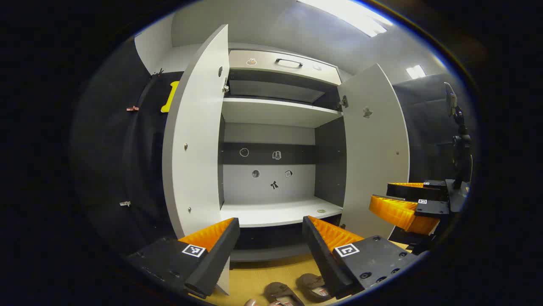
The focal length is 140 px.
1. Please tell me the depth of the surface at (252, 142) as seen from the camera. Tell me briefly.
Looks like 67.8cm.
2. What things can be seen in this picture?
Open cabinet with doors and shelves, gripper fingers, shoes, ceiling lights, yellow object
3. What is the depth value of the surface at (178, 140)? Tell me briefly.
Estimated at 13.2cm.
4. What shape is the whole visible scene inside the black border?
It is roughly circular, like a fisheye view.
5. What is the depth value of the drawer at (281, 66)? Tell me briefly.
I'd estimate 45.6cm.
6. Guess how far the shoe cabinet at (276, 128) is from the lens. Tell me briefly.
70.5cm.
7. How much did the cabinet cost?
I can't tell the cabinet's price from the photo.
